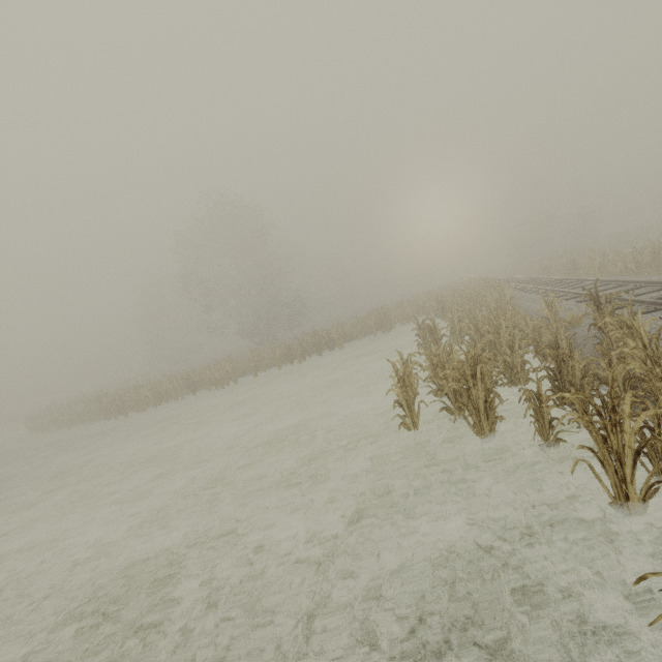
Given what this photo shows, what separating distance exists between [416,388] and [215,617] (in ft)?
22.9

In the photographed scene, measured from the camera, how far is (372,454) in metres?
7.60

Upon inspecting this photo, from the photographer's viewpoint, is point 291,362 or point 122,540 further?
point 291,362

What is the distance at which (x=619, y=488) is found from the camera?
3.95 metres

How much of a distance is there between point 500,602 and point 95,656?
5260 millimetres

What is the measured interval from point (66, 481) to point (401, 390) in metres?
13.1

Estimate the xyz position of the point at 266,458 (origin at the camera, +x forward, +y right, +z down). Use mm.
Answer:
(9102, -1778, 3513)

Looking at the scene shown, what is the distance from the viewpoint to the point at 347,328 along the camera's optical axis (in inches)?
1088

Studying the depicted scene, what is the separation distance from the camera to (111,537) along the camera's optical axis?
7.41m

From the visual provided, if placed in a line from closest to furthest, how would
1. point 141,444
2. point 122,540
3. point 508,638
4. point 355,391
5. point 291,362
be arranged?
point 508,638 < point 122,540 < point 355,391 < point 141,444 < point 291,362

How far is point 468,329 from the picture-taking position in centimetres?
1211

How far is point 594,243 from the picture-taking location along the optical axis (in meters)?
31.7

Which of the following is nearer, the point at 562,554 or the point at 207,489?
the point at 562,554

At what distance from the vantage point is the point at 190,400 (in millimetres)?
21688

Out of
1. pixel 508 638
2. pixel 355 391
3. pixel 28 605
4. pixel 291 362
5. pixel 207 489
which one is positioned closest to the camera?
pixel 508 638

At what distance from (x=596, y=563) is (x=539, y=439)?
9.37 feet

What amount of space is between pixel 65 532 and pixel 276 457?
5.48m

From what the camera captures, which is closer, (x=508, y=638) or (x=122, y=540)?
(x=508, y=638)

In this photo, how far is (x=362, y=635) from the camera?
3684 millimetres

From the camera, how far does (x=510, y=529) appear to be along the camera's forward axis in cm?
450
